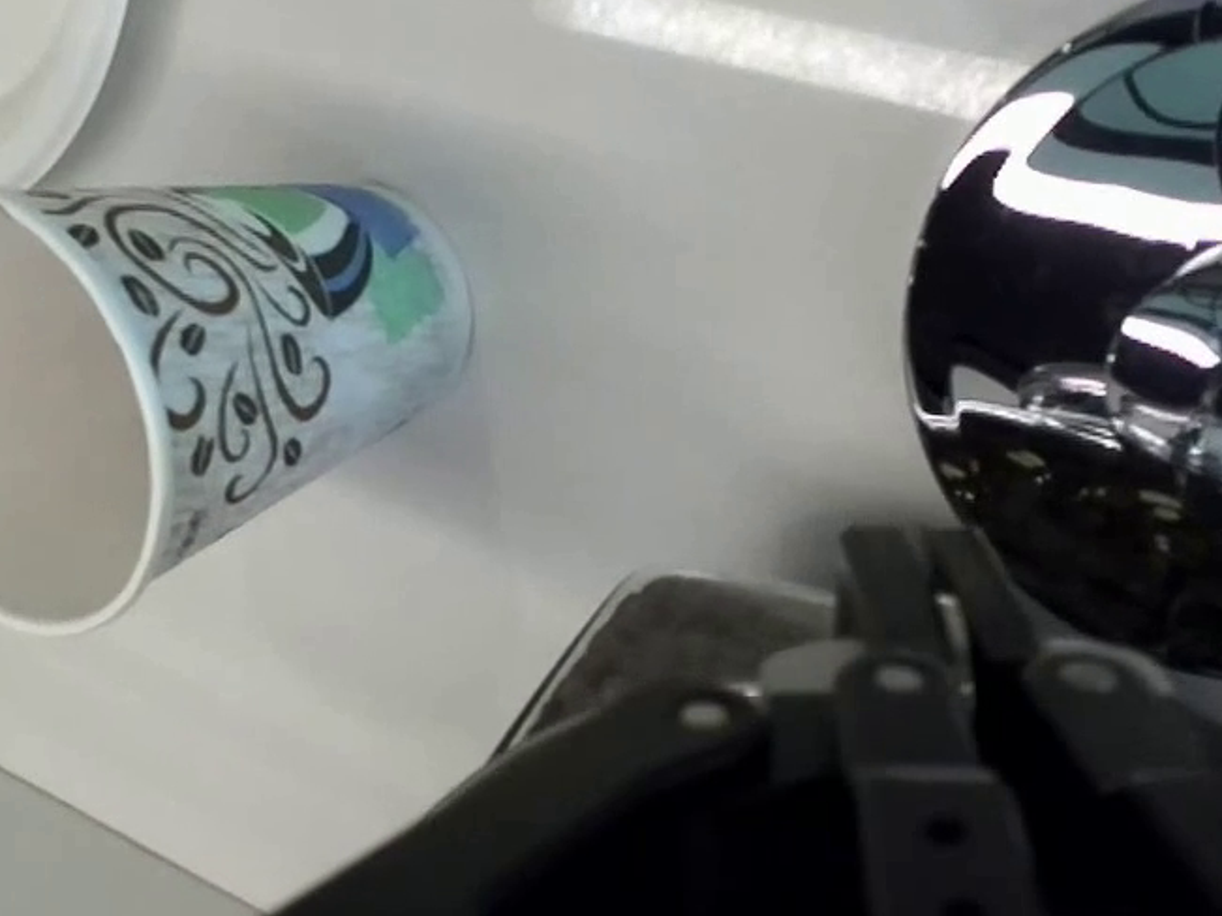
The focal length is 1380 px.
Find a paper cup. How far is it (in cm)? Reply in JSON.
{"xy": [83, 395], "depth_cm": 29.9}
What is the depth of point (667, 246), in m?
0.305
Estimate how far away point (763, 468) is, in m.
0.311
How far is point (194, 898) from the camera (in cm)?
44.7
